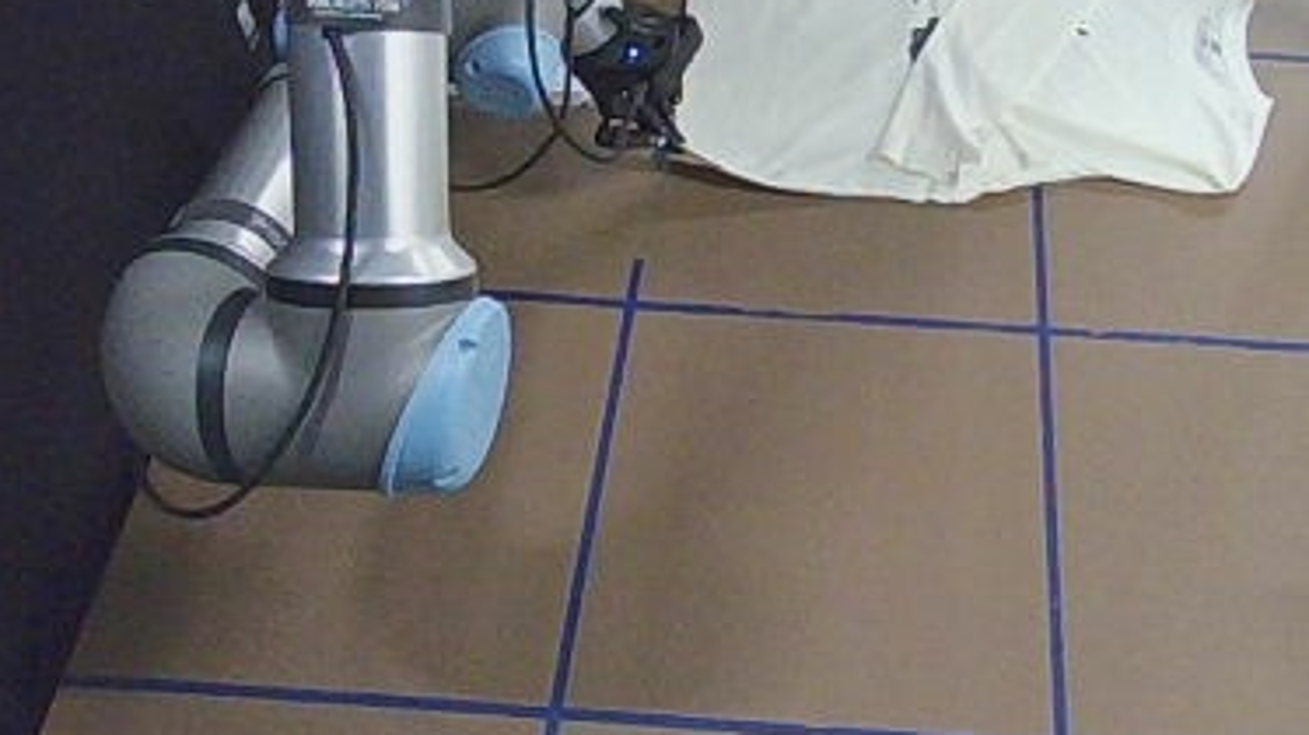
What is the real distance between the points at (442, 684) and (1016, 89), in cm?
84.7
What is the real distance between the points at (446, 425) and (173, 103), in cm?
71.4
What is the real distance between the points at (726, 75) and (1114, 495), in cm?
63.4
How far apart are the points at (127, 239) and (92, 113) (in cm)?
12.1
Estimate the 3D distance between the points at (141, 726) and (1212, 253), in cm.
104.6
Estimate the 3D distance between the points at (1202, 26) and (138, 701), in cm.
125.7
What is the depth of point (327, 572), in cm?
108.9
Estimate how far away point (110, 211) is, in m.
1.135
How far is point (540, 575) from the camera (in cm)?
108.6
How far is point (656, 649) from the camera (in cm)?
105.1
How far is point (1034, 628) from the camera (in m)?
1.060
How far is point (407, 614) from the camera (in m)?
1.066
